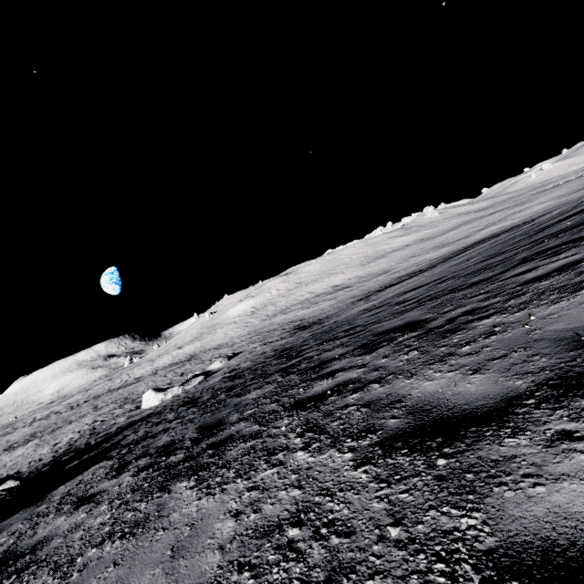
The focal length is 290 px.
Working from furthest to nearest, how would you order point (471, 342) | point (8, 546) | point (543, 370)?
point (8, 546), point (471, 342), point (543, 370)

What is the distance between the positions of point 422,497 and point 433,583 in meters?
0.44

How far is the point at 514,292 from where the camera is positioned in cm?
445

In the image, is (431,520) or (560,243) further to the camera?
(560,243)

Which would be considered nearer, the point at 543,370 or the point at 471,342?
the point at 543,370

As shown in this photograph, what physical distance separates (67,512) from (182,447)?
1704mm

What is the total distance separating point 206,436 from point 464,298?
531cm

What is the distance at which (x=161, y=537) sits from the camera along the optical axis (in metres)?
2.33

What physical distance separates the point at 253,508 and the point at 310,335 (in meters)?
13.5

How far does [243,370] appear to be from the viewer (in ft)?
47.4

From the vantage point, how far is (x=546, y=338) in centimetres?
254

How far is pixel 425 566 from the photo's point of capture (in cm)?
118

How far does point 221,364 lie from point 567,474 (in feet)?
89.6

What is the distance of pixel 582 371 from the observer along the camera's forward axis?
1.89 meters

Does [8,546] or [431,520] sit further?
[8,546]

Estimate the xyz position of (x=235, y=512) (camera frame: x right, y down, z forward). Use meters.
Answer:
(-0.42, 1.65, 2.18)

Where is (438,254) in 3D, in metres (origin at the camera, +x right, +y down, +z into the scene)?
(19.34, -5.00, 38.56)

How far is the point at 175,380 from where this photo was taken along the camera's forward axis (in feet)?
101

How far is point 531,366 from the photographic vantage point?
7.32 feet

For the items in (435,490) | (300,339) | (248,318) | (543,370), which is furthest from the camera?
(248,318)

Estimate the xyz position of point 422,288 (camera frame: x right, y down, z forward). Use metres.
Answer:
(5.05, -0.12, 11.35)

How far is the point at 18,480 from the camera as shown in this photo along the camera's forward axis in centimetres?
955

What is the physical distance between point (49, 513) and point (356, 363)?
5.49 meters
